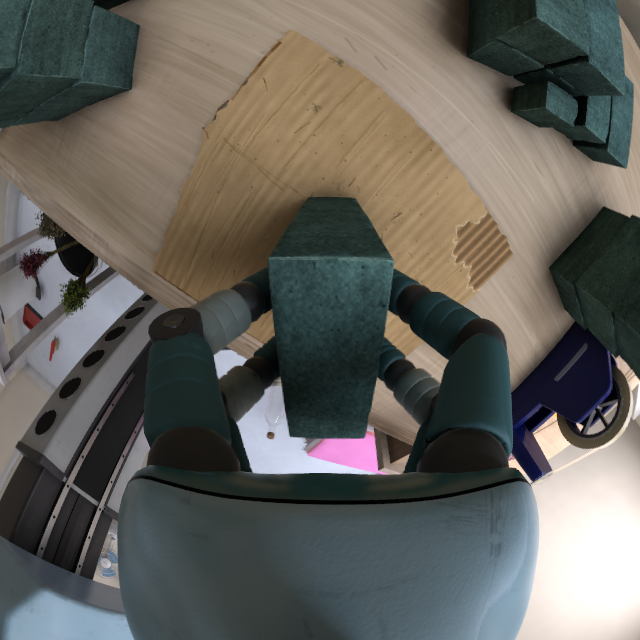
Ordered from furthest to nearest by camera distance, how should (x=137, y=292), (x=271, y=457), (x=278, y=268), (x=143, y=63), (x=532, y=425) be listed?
1. (x=271, y=457)
2. (x=137, y=292)
3. (x=532, y=425)
4. (x=143, y=63)
5. (x=278, y=268)

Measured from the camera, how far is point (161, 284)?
0.743 ft

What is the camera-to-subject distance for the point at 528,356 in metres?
0.260

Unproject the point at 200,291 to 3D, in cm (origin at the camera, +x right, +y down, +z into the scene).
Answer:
(-10.6, -2.5, 22.7)

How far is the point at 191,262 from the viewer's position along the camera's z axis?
21.2 centimetres

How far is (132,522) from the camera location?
0.084 feet

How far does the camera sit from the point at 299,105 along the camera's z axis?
0.145 meters

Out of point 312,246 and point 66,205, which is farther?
point 66,205

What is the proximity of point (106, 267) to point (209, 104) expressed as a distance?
1.283 metres

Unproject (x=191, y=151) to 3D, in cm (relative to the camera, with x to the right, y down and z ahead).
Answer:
(-9.6, -12.6, 16.4)

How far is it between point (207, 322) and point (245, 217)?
137 mm

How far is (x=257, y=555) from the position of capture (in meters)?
0.023

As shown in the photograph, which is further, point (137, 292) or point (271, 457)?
point (271, 457)

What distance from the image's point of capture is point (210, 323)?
0.263 ft

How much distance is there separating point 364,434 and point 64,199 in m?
0.333

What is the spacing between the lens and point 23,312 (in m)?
1.153

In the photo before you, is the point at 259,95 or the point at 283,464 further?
the point at 283,464

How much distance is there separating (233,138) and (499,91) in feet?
0.671

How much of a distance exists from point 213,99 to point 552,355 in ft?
1.394

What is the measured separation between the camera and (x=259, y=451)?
1762 mm

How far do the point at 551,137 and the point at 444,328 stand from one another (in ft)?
0.744

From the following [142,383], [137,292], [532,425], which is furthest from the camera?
[137,292]

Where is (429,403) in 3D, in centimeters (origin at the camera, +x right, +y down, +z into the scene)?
(4.2, 3.2, 9.7)
